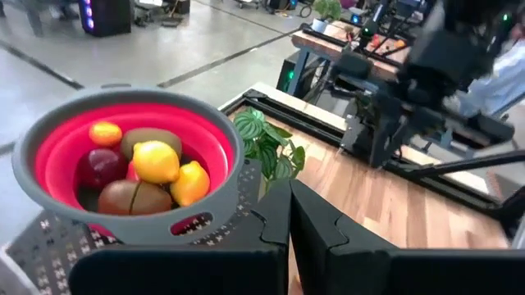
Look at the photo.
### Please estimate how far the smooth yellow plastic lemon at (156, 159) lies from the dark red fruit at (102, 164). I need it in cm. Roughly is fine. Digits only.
6

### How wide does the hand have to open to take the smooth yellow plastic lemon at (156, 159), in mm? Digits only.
44

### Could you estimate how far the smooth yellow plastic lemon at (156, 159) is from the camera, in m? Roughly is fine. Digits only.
0.26

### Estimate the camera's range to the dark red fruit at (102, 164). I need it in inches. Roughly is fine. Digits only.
11

